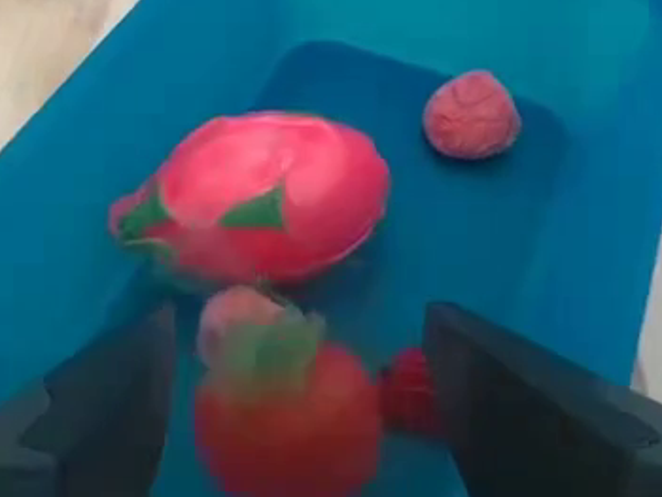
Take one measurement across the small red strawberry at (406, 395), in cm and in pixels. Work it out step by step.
True span ≈ 2.0 cm
Endpoints: (399, 354), (414, 434)
Span in the image = √((414 − 399)² + (434 − 354)²) = 81 px
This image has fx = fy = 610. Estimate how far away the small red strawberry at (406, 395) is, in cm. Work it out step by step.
Depth = focal length × true span / span in the image = 610 × 2.0 / 81 = 15.1 cm
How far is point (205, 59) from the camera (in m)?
0.195
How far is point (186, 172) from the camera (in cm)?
15.0
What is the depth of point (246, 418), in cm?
12.1
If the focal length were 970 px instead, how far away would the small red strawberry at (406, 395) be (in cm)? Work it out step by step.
Depth = focal length × true span / span in the image = 970 × 2.0 / 81 = 24.0 cm
